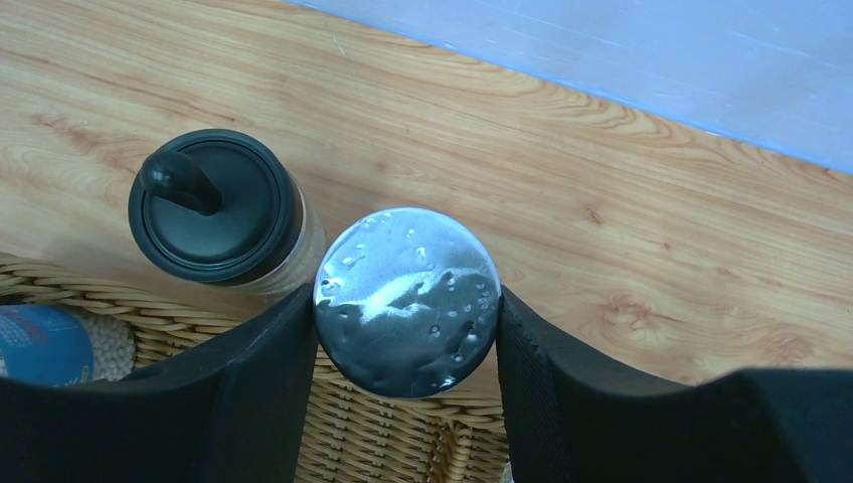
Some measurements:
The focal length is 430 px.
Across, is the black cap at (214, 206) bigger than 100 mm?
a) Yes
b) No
b)
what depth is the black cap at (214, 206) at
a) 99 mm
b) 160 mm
b)
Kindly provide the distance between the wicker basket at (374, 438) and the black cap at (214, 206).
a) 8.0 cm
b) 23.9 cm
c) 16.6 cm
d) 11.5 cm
c)
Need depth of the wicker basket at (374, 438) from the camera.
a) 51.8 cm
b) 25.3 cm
b)
